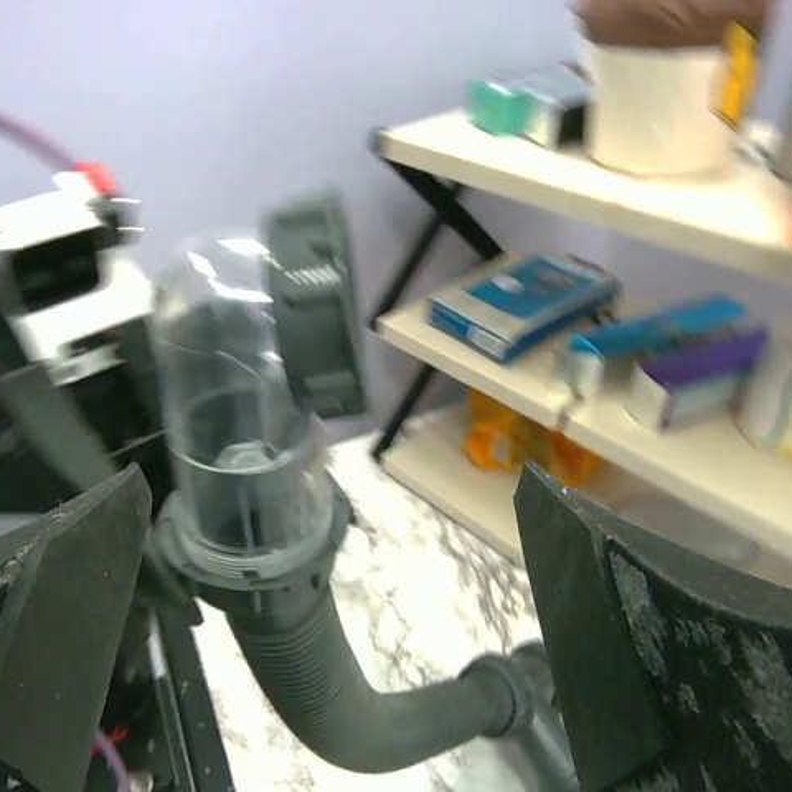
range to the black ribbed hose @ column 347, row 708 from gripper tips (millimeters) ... 178
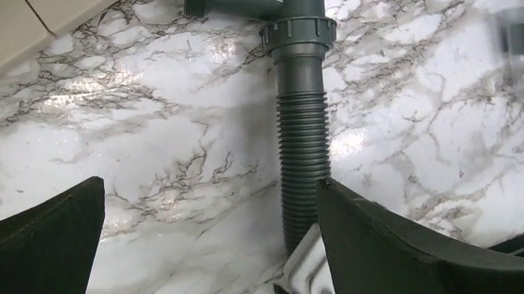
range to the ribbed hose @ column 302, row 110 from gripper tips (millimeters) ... 179
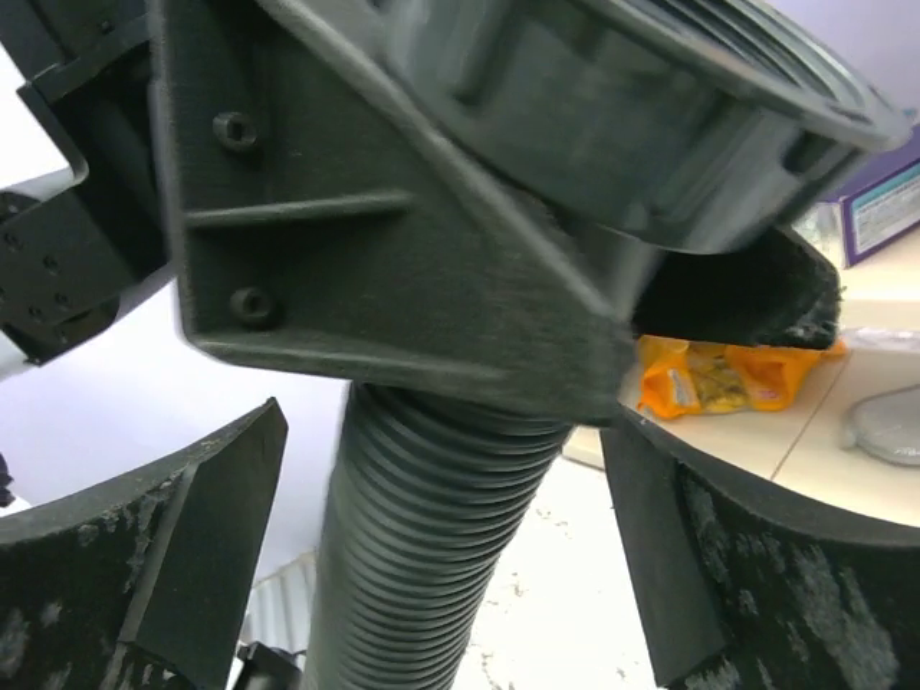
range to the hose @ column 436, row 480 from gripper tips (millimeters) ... 45
